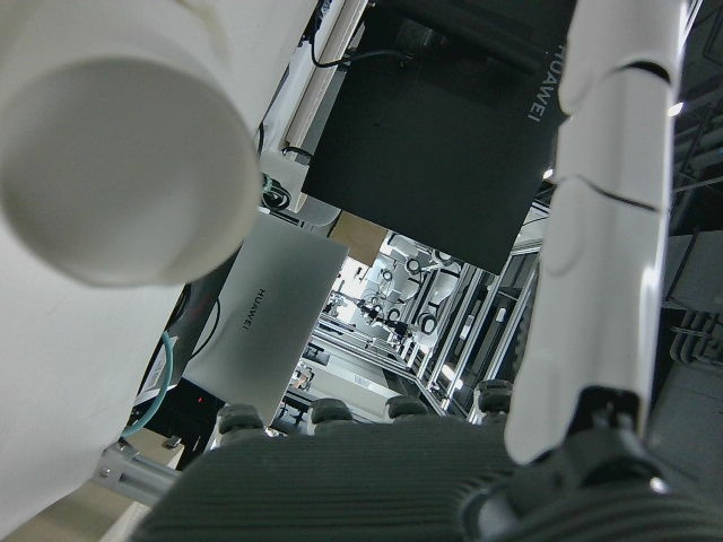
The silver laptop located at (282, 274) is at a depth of 34.1 inches.
